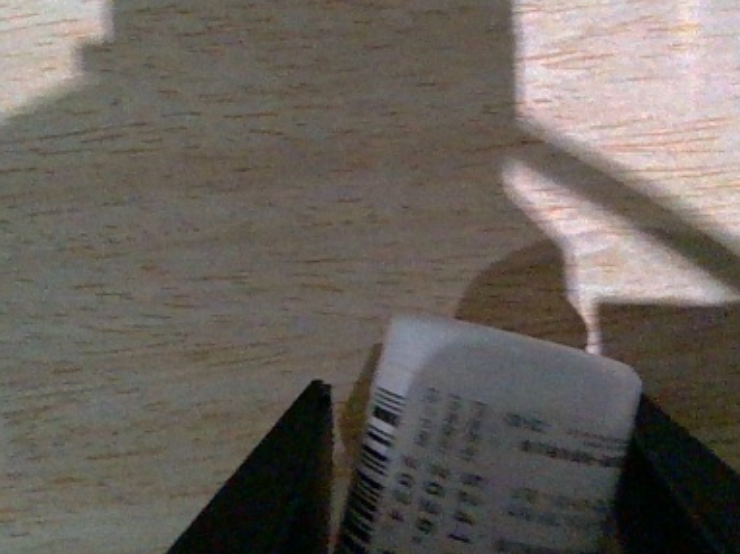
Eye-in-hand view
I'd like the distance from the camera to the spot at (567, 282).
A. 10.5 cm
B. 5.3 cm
A
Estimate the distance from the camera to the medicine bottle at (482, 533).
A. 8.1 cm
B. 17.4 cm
A
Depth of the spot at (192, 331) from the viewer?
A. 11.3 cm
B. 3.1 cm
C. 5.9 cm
A
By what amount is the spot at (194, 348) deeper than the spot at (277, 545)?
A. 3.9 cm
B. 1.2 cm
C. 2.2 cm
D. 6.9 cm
A
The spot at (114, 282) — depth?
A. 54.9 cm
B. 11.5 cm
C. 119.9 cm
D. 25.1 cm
B
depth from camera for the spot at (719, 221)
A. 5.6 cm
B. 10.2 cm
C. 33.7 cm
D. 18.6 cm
B
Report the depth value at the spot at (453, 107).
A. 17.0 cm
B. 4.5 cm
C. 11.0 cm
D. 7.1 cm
C
